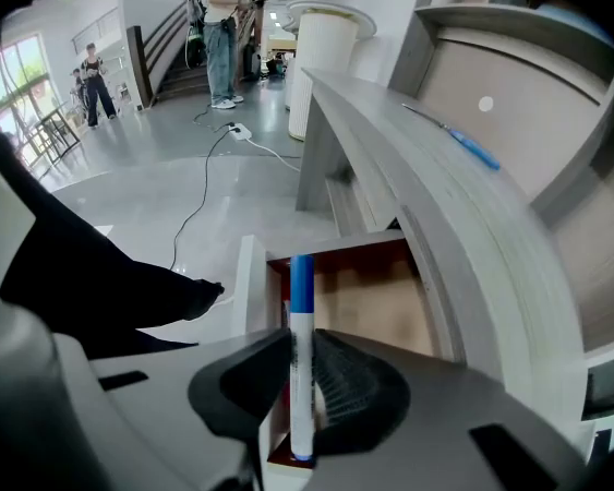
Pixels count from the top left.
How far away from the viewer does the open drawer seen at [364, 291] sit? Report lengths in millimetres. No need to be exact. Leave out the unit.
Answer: 169
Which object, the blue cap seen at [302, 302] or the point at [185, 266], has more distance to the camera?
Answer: point at [185, 266]
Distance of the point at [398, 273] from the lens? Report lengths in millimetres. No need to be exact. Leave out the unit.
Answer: 166
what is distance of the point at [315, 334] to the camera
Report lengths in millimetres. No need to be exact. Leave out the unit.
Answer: 106
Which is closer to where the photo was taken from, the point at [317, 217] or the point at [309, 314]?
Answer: point at [309, 314]
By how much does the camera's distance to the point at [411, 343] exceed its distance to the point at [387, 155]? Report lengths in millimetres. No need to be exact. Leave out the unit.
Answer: 62
